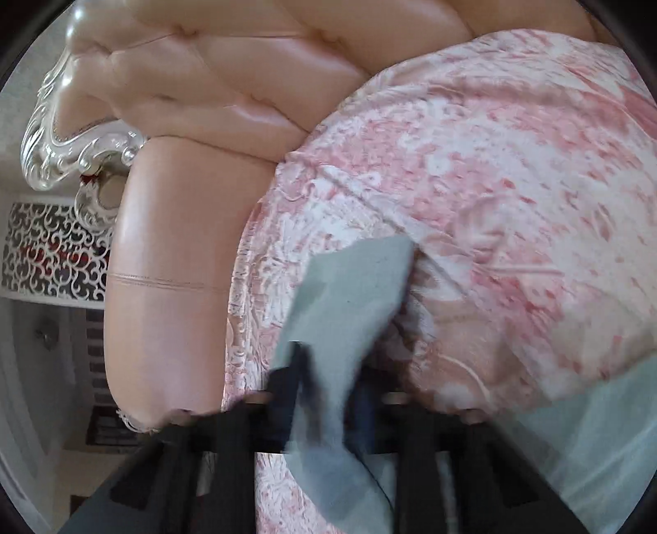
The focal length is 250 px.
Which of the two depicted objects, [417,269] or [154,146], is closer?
[417,269]

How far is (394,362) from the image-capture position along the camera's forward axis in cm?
11.2

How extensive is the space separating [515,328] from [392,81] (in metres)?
0.193

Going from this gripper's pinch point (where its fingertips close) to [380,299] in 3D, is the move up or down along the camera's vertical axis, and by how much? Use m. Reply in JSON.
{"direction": "up", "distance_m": 0.029}

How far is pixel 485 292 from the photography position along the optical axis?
0.086 m

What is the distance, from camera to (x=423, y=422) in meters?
0.066

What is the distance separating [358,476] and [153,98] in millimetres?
434

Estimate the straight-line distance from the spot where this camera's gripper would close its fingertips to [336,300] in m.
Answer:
0.027

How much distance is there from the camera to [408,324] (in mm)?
111

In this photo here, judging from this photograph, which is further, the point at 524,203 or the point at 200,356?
the point at 200,356

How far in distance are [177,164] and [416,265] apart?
14.45 inches

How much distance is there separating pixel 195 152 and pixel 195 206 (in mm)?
85

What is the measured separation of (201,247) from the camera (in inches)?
13.31

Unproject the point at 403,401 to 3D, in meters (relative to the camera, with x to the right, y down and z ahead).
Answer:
(0.027, 0.042, 0.079)

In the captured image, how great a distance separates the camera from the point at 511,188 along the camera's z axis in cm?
8.0

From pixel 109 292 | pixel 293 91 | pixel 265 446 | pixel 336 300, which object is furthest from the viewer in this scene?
pixel 109 292

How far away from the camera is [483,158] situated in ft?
0.302

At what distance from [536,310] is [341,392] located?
3.37 inches

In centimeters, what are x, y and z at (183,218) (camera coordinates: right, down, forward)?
(-20.8, -9.2, 32.1)

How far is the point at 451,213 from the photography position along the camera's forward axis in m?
0.104

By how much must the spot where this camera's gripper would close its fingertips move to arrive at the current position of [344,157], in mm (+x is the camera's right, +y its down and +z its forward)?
(13, -133, 51)

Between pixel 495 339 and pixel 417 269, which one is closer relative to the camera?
pixel 495 339

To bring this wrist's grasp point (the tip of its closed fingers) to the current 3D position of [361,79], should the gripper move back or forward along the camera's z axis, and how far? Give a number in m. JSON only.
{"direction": "forward", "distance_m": 0.055}

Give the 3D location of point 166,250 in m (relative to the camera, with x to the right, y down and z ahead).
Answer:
(-0.229, -0.045, 0.312)

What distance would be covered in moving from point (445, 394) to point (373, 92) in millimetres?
220

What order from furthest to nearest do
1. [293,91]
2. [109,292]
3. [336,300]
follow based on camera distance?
[109,292]
[293,91]
[336,300]

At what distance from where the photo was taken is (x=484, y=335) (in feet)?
0.270
